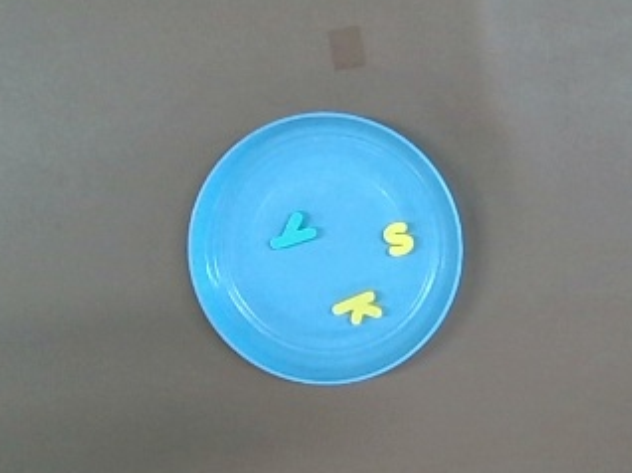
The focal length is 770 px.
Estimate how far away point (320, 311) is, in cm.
57.9
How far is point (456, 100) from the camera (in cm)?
57.0
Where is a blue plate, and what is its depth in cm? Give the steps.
Pixel: (326, 227)
Endpoints: (189, 249), (462, 249)
Apparent size = 462 - 189 = 273 px
Physical size ≈ 19.7 cm
Depth = focal length * physical size / apparent size = 770 * 19.7 / 273 = 55.6 cm
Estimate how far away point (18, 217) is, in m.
0.57
